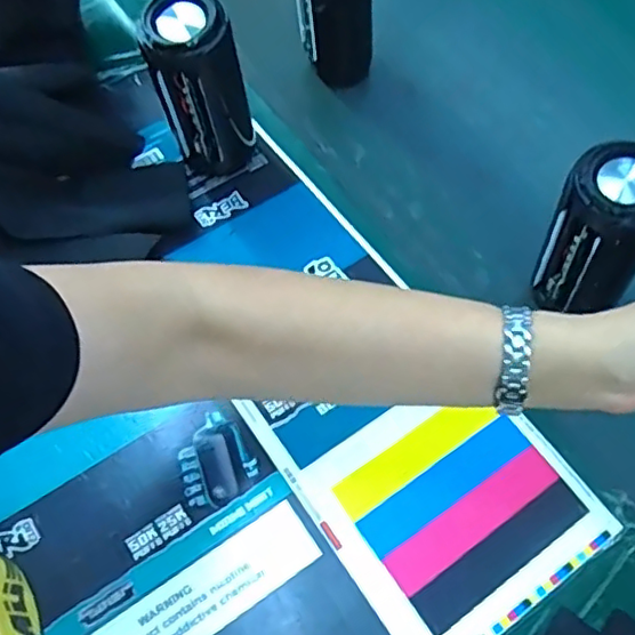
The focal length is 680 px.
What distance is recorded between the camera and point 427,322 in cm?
33.4

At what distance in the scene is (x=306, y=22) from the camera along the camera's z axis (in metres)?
0.59

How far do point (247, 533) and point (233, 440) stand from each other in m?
0.06

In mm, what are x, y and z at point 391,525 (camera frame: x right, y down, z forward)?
(46, 130, 423)

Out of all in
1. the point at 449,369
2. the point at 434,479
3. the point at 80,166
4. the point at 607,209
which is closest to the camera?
the point at 449,369

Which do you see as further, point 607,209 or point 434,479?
point 434,479

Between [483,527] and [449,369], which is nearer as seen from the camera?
[449,369]

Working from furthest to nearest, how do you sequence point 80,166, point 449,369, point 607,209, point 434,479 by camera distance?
point 80,166, point 434,479, point 607,209, point 449,369

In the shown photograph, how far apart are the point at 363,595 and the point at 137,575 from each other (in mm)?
136

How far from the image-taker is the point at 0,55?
1.646ft

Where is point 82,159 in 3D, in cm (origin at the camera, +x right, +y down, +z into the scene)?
(-18.0, -12.1, 52.2)

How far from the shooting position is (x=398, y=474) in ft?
1.44

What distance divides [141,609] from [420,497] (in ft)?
0.59

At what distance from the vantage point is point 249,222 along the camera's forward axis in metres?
0.55

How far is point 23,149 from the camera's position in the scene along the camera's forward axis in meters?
0.50

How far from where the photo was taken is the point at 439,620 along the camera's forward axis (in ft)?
1.30

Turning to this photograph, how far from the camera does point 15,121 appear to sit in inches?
19.44

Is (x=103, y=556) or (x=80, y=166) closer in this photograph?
(x=103, y=556)

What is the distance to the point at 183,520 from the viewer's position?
16.86 inches

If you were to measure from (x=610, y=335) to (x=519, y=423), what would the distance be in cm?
14.9

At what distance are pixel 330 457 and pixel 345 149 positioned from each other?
0.28 metres

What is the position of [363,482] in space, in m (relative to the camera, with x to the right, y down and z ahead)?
(0.030, 0.107, 0.439)

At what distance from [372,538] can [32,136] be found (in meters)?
0.37
